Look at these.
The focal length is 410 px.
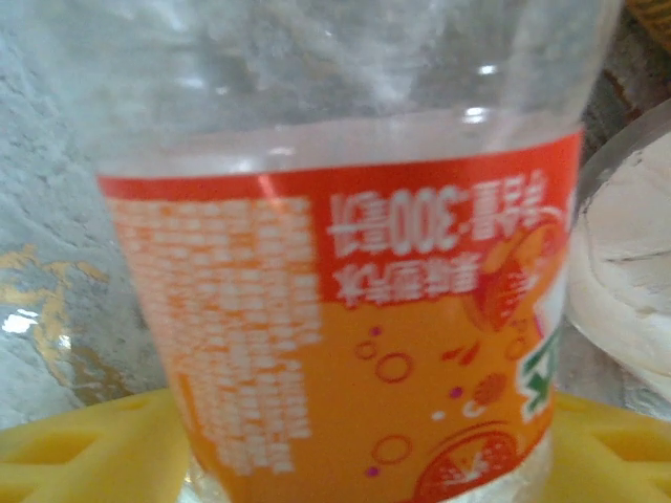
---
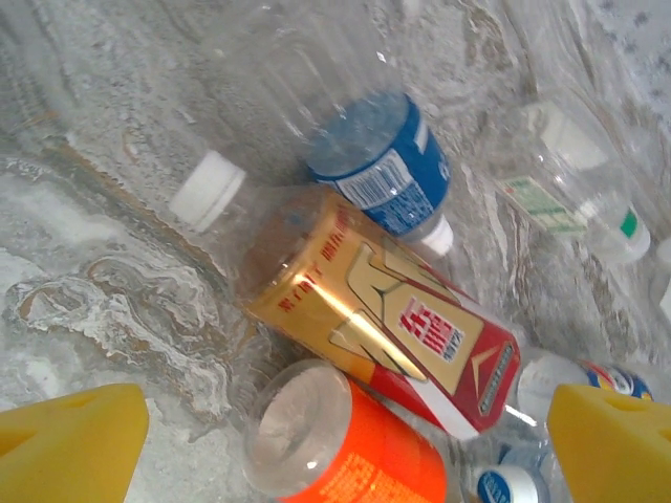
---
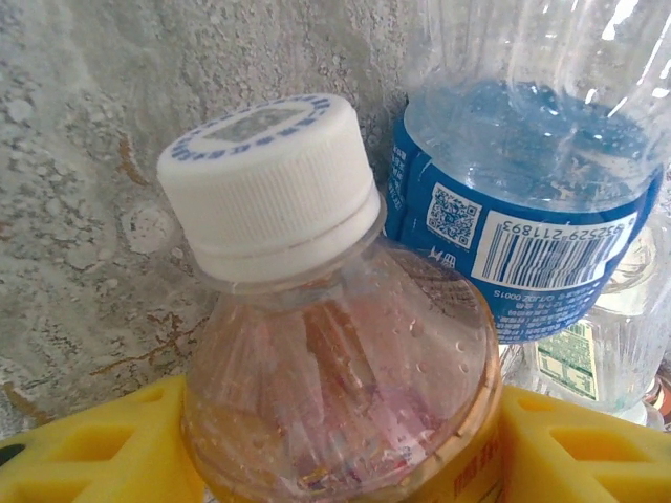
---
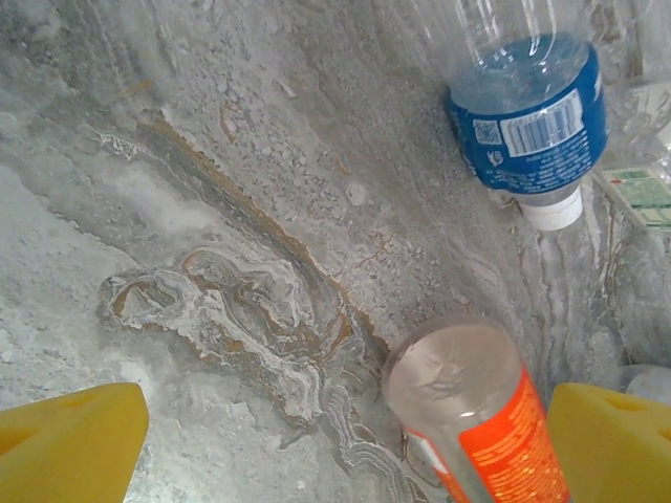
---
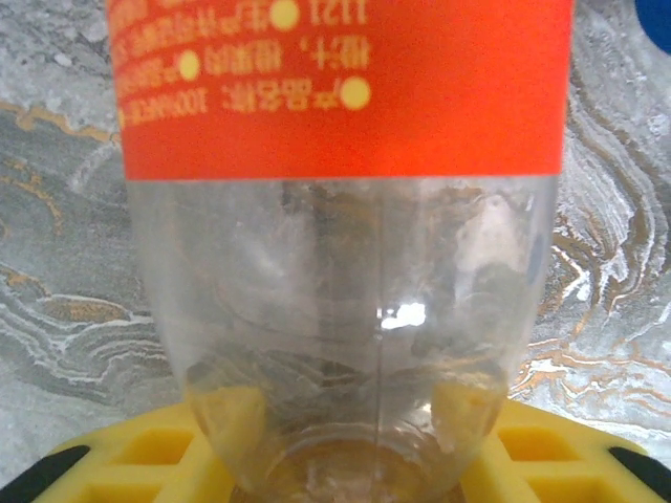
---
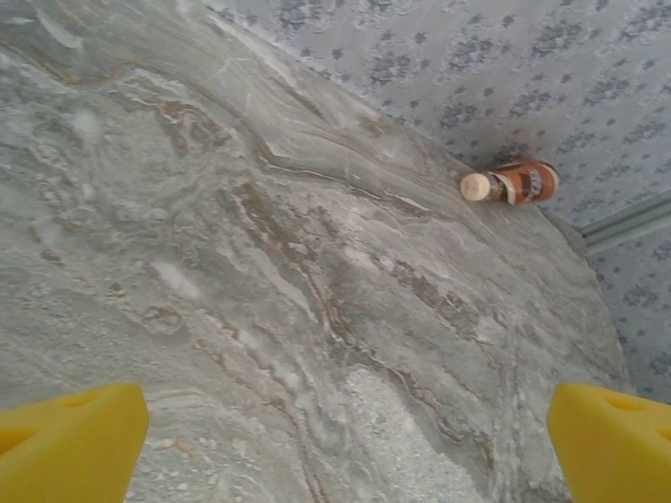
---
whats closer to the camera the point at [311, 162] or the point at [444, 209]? The point at [311, 162].
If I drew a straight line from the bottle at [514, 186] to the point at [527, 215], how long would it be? 118mm.
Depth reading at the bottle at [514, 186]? 513mm.
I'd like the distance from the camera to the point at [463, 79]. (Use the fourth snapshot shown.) 191mm.
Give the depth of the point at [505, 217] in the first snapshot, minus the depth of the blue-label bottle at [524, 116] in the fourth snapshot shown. -108mm.
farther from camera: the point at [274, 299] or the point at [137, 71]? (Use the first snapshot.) The point at [137, 71].
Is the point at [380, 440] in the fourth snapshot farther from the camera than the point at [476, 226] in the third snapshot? Yes.
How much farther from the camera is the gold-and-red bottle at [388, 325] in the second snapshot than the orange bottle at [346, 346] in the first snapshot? 118mm.
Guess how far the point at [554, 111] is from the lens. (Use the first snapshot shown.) 96mm.
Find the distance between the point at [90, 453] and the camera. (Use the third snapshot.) 66mm.
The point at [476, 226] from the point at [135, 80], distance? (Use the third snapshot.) 72mm.
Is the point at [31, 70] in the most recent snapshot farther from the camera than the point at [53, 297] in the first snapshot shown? Yes.
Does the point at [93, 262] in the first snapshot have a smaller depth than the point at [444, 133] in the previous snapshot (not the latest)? No.
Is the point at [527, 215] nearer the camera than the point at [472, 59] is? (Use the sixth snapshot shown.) No.
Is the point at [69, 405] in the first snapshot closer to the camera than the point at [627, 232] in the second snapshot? Yes.
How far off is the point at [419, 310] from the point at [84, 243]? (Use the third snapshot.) 65mm.
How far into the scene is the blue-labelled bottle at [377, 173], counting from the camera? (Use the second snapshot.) 174mm.
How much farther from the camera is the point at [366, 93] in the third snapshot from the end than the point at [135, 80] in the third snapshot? 111mm.
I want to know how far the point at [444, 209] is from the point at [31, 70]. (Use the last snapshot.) 383mm.
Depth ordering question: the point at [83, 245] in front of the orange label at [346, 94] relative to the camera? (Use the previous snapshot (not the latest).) No.
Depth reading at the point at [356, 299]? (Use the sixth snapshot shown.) 331mm.
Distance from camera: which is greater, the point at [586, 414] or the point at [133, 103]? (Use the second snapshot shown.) The point at [133, 103].
